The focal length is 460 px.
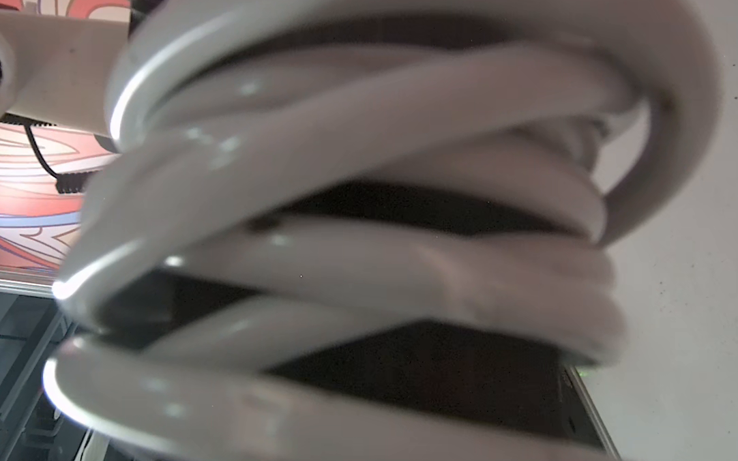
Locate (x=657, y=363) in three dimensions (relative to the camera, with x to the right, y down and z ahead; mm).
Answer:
(246, 107, 408)

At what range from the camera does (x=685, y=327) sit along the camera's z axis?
386 millimetres

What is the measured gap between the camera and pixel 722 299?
1.179ft

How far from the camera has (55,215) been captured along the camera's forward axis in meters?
0.708

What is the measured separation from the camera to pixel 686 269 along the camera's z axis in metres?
0.393

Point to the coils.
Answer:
(349, 250)

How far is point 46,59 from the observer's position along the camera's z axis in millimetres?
181

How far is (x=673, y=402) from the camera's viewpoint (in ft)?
1.270

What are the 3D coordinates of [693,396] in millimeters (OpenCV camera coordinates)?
(251, 121, 371)

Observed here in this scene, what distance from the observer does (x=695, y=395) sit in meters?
0.370

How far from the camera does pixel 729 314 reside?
35.4 centimetres
